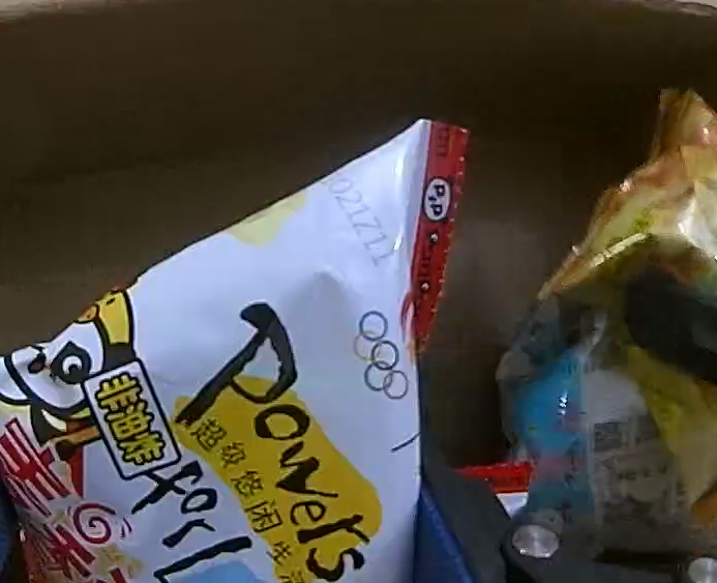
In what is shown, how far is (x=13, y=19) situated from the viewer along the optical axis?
0.11 m

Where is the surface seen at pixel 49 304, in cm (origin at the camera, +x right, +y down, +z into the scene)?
(-10.2, 0.5, 19.4)

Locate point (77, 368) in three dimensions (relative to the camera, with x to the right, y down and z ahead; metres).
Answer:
(-0.040, 0.011, 0.084)

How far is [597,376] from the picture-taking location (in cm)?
17.2

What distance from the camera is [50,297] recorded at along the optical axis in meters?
0.19

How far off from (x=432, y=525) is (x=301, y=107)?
0.13 metres

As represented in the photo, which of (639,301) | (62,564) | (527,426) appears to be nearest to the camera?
(62,564)

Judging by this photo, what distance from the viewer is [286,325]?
0.297 ft

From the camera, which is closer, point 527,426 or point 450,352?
point 527,426

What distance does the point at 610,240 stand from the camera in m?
0.15

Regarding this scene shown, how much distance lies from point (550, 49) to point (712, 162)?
0.193 feet

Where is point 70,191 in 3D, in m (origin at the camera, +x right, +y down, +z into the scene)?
(-0.097, -0.034, 0.199)

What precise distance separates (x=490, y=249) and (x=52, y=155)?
0.528 ft

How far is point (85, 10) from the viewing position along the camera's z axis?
0.11 meters

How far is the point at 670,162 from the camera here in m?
0.16

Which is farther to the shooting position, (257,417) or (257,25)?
(257,25)

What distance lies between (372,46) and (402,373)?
97 millimetres

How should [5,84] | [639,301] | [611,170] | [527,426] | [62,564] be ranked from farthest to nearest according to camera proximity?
[611,170] > [527,426] > [639,301] > [5,84] > [62,564]

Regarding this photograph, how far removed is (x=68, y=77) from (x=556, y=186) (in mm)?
194

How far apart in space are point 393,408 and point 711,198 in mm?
109

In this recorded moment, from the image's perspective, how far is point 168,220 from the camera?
20.9 centimetres

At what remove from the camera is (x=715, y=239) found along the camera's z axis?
5.53 inches

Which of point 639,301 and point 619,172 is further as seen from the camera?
point 619,172
